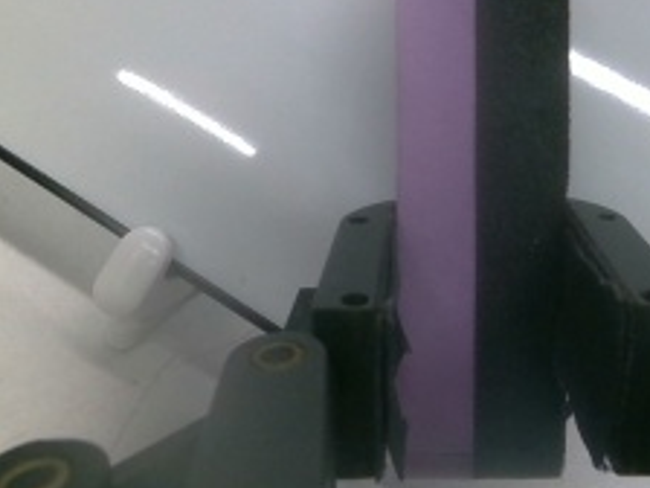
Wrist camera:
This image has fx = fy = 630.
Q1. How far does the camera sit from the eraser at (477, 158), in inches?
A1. Roughly 3.4 inches.

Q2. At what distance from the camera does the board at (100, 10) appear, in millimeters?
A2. 160 millimeters from the camera.

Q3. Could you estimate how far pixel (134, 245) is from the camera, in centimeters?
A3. Depth: 15.8 centimeters.

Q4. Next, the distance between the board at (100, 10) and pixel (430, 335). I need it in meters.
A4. Estimated: 0.120 meters.

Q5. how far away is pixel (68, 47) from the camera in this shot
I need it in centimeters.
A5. Maybe 16.3 centimeters.

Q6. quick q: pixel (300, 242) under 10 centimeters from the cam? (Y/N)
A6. N.

